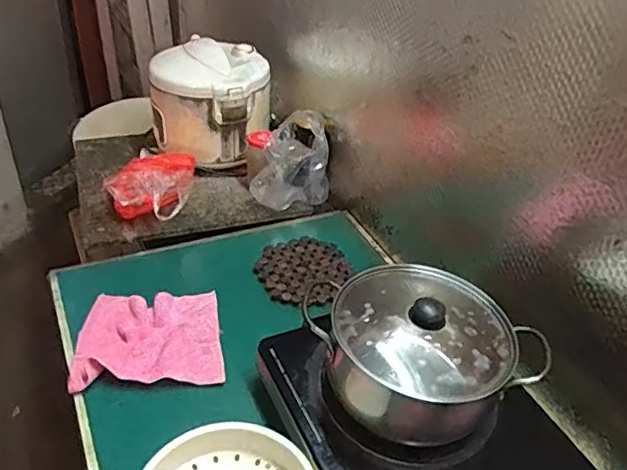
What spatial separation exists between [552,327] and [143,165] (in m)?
0.822

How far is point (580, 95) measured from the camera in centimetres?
65.6

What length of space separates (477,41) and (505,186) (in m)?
0.210

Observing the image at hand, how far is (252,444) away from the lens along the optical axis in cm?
72.9

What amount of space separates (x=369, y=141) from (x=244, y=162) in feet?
1.055

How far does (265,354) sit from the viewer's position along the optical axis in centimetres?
78.9

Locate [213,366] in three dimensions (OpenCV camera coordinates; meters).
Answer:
(-0.152, 0.198, 0.842)

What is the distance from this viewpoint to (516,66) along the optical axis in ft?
2.372

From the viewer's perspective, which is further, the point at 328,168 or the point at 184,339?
the point at 328,168

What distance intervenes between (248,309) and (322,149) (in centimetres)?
37.9

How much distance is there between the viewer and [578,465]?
2.192ft

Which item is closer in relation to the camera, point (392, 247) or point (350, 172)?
point (392, 247)

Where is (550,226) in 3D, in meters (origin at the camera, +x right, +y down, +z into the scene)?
(0.315, -0.012, 0.739)

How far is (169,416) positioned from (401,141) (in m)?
0.614

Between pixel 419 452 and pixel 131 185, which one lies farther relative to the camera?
pixel 131 185

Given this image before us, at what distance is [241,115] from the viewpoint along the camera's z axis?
4.072 ft

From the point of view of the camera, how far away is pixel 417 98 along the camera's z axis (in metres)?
0.938

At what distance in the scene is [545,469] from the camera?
688 millimetres

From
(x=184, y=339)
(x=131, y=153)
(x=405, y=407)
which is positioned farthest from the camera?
(x=131, y=153)

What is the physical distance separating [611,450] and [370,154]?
67.0cm

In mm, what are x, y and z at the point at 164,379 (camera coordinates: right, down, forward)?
(-216, 209, 807)

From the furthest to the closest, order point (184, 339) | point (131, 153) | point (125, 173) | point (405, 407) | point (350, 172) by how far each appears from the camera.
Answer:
point (131, 153) → point (350, 172) → point (125, 173) → point (184, 339) → point (405, 407)

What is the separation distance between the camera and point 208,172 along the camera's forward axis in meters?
1.289
